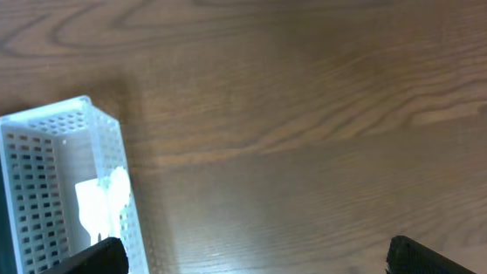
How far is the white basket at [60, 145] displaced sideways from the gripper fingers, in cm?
29.5 cm left, roughly.

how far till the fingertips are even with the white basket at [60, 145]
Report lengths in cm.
Roughly 32.4 cm ahead of the tips.

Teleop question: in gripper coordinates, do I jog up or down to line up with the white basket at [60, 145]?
Go down.

